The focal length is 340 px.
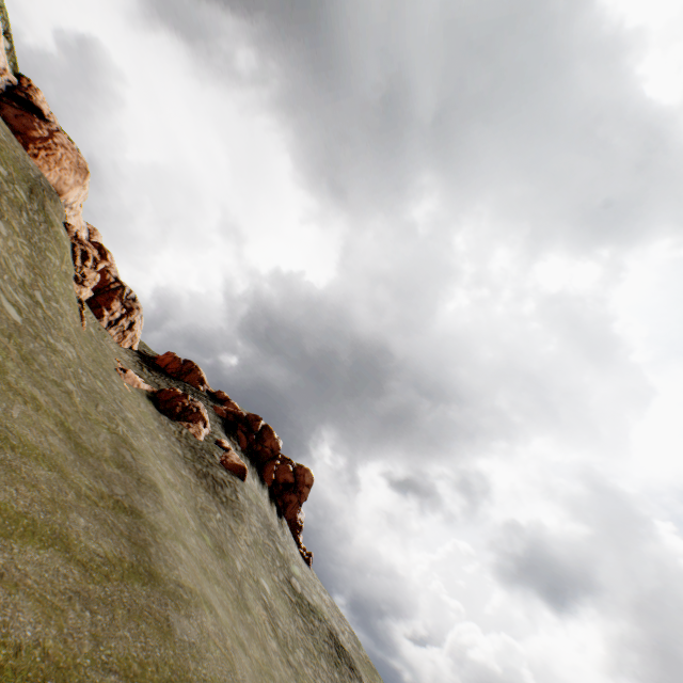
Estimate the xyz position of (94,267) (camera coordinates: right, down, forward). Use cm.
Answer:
(-2279, -684, 3150)

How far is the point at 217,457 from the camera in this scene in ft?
99.0

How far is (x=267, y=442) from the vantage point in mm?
42000

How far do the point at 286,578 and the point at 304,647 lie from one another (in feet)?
18.5

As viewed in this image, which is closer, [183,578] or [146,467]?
[183,578]

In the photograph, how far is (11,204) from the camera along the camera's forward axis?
2092 cm

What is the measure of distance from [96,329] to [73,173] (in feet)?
59.7

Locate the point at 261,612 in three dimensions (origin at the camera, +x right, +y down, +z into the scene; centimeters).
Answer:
(-430, 1464, 1848)

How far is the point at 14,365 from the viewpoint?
12.6 m

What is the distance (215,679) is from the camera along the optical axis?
8750mm

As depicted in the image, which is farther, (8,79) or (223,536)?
(8,79)

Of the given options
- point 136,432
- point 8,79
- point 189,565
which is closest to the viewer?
point 189,565

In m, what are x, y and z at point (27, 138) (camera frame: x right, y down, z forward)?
(-29.59, -19.14, 32.16)

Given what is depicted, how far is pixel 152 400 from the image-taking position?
3070 centimetres

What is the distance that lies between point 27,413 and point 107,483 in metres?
3.57

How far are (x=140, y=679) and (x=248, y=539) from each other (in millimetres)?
18940

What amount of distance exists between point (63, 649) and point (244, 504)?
22746mm

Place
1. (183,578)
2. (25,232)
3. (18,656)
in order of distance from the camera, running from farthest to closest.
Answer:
(25,232)
(183,578)
(18,656)

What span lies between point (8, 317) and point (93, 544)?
11.5m

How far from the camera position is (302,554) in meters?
44.5

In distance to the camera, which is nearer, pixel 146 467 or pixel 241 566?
pixel 146 467

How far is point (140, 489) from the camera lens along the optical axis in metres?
14.3

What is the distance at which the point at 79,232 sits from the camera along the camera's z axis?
39156 mm
